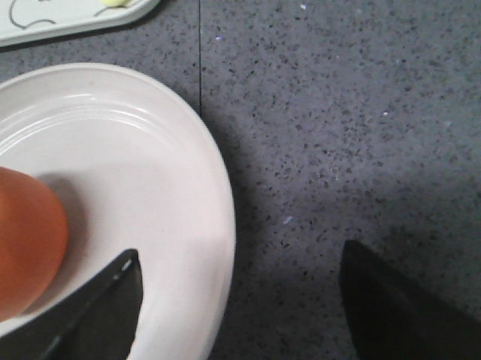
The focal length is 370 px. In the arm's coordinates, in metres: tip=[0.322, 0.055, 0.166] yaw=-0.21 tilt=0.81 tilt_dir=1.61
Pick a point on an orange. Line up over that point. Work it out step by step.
Orange: at (34, 230)
Where the gripper would land: (276, 289)
Error right in the picture ≈ -0.095 m
Error up in the picture ≈ 0.024 m
Picture right, in the arm's axes = (cos(yaw), sin(yaw)) = (cos(-0.21), sin(-0.21)) = (0.978, -0.208)
Picture up, in the arm's axes = (-sin(yaw), cos(yaw)) = (0.208, 0.978)
Move = error right × picture right + error up × picture up = -0.095 × (0.978, -0.208) + 0.024 × (0.208, 0.978) = (-0.088, 0.043) m
Goal = tip + move = (0.322, 0.055) + (-0.088, 0.043) = (0.234, 0.098) m
Distance to move = √((-0.088)² + 0.043²) = 0.098 m
Lined up before moving (within 0.02 m)? 0.098 ≥ 0.02, so no
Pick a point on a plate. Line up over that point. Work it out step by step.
Plate: at (129, 159)
Where the gripper would land: (276, 289)
Error right in the picture ≈ -0.073 m
Error up in the picture ≈ 0.068 m
Picture right, in the arm's axes = (cos(yaw), sin(yaw)) = (cos(-0.21), sin(-0.21)) = (0.978, -0.208)
Picture up, in the arm's axes = (-sin(yaw), cos(yaw)) = (0.208, 0.978)
Move = error right × picture right + error up × picture up = -0.073 × (0.978, -0.208) + 0.068 × (0.208, 0.978) = (-0.057, 0.082) m
Goal = tip + move = (0.322, 0.055) + (-0.057, 0.082) = (0.265, 0.137) m
Distance to move = √((-0.057)² + 0.082²) = 0.100 m
Lined up before moving (within 0.02 m)? 0.100 ≥ 0.02, so no
